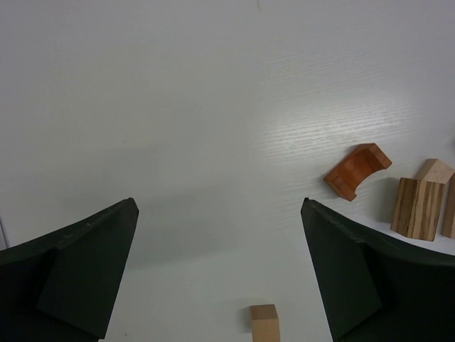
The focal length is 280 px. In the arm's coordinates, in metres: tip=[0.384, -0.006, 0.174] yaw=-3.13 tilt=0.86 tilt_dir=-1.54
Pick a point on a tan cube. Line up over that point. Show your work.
Tan cube: pixel (264, 321)
Going straight down, the gripper lands at: (226, 186)
Offset right in the picture ≈ 0.041 m
Offset up in the picture ≈ -0.143 m
Picture right, in the arm's axes = (cos(yaw), sin(yaw)) = (cos(-3.13), sin(-3.13)) = (-1.000, -0.012)
Picture up, in the arm's axes = (-sin(yaw), cos(yaw)) = (0.012, -1.000)
Move = offset right × picture right + offset up × picture up = 0.041 × (-1.000, -0.012) + (-0.143) × (0.012, -1.000) = (-0.043, 0.143) m
Goal = tip + move = (0.384, -0.006) + (-0.043, 0.143) = (0.341, 0.137) m
Length of the move = √((-0.043)² + 0.143²) = 0.149 m
Lined up before the move (within 0.02 m)? 0.149 ≥ 0.02, so no
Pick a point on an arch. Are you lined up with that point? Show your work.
Arch: pixel (357, 170)
Going straight down, the gripper lands at: (226, 186)
Offset right in the picture ≈ 0.142 m
Offset up in the picture ≈ 0.017 m
Picture right, in the arm's axes = (cos(yaw), sin(yaw)) = (cos(-3.13), sin(-3.13)) = (-1.000, -0.012)
Picture up, in the arm's axes = (-sin(yaw), cos(yaw)) = (0.012, -1.000)
Move = offset right × picture right + offset up × picture up = 0.142 × (-1.000, -0.012) + 0.017 × (0.012, -1.000) = (-0.142, -0.019) m
Goal = tip + move = (0.384, -0.006) + (-0.142, -0.019) = (0.242, -0.025) m
Length of the move = √((-0.142)² + (-0.019)²) = 0.143 m
Lined up (within 0.02 m)? 0.143 ≥ 0.02, so no
